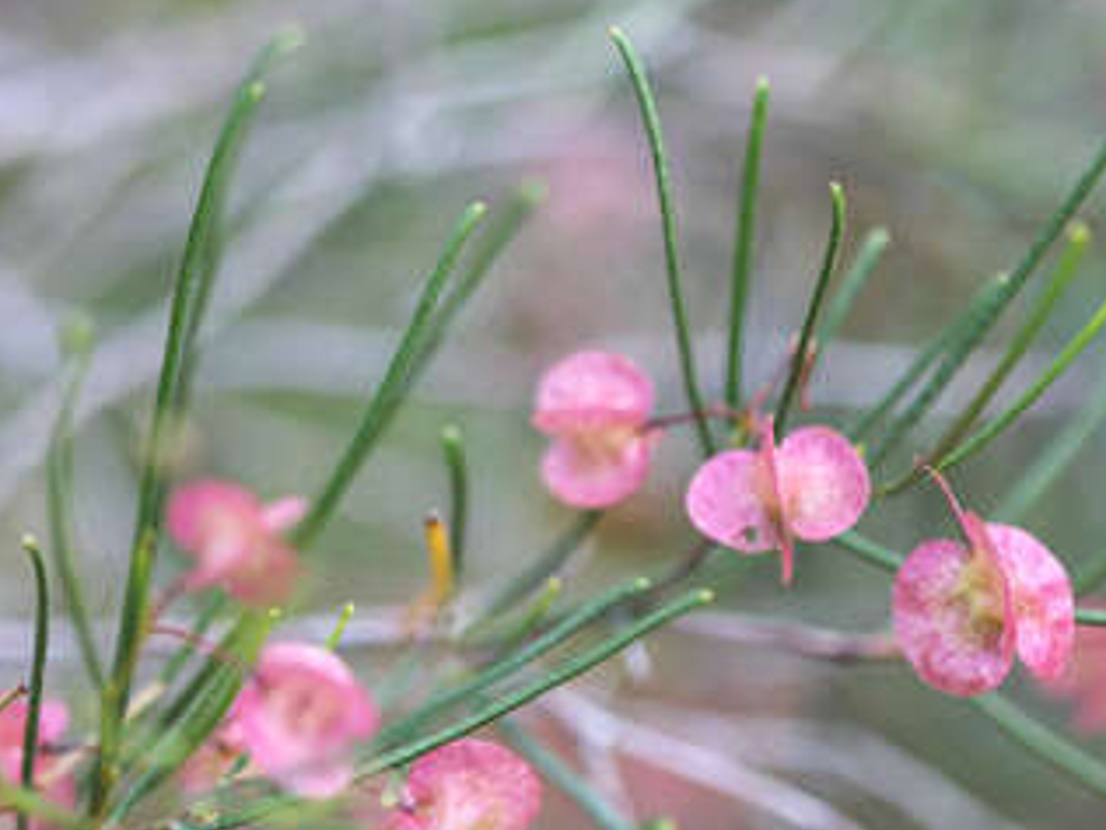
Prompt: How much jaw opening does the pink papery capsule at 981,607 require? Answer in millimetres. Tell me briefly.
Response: The width across the pink papery capsule at 981,607 works out to 14 mm.

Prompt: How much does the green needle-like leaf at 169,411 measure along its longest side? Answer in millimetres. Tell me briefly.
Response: The span of the green needle-like leaf at 169,411 along its longest direction is 57 mm.

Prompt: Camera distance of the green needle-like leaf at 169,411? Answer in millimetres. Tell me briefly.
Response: The green needle-like leaf at 169,411 is at a depth of 166 mm.

